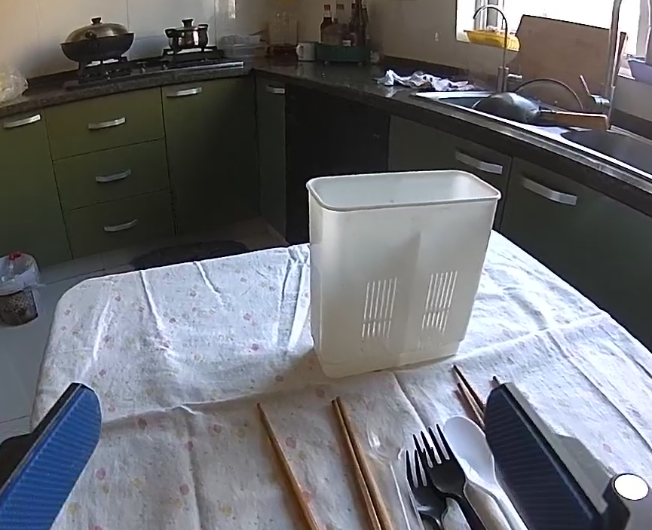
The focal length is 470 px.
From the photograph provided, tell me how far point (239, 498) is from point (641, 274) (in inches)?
28.86

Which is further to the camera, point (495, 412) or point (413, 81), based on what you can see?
point (413, 81)

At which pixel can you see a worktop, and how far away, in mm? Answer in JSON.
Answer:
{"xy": [159, 527], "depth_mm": 255}

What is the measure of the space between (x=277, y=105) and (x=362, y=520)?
1.67m

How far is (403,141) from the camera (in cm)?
115.8

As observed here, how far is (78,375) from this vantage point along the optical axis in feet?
1.23

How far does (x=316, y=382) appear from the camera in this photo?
1.266ft

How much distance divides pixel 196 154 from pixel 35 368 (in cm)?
108.3

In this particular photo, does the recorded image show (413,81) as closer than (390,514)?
No

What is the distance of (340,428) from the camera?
0.34 m

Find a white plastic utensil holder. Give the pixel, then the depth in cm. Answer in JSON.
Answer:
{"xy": [398, 267], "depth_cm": 34.7}

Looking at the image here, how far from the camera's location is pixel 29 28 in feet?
5.42

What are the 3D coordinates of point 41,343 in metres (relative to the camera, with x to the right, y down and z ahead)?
(-1.029, 0.290, 1.442)

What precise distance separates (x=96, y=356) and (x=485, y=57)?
5.217ft

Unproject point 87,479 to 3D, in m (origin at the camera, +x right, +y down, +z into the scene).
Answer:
(-0.171, 0.158, 0.281)

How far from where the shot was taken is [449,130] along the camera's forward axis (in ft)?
3.29

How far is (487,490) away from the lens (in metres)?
0.29

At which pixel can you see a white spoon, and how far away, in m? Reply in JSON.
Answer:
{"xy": [491, 490], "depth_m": 0.288}

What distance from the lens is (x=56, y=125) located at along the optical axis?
149.6cm

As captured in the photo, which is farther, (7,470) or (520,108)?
(520,108)
